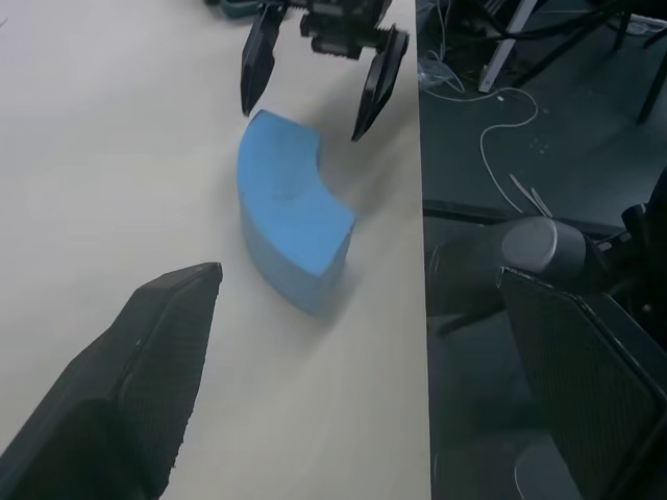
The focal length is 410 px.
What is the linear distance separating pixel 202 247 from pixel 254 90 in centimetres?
11.5

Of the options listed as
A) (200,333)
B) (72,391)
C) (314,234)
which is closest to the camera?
(72,391)

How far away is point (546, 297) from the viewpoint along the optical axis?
0.083 m

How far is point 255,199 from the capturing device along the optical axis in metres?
0.252

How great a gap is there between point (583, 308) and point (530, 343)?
0.017 meters

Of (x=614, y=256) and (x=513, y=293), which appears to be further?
(x=614, y=256)

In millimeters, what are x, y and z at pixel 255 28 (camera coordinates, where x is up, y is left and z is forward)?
(152, 52, 276)

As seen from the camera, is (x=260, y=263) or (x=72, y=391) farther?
(x=260, y=263)

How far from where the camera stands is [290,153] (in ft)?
0.886

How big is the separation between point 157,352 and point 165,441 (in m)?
0.016

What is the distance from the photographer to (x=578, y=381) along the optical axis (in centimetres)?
7.0

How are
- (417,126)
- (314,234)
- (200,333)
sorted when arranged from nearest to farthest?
(200,333), (314,234), (417,126)

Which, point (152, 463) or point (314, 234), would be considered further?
point (314, 234)

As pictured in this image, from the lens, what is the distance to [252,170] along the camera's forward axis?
0.262 meters

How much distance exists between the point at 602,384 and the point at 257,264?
0.758 ft

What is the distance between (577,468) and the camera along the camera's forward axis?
0.230ft

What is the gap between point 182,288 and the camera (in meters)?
0.078

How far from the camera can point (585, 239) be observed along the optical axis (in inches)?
16.29

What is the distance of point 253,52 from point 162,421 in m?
0.260

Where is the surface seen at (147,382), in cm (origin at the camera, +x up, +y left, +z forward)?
(-2.0, 2.8, 6.3)

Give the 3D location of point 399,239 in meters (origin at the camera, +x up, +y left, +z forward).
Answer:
(0.010, -0.050, 0.306)

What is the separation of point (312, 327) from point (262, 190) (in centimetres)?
9.2

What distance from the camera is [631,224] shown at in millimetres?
457
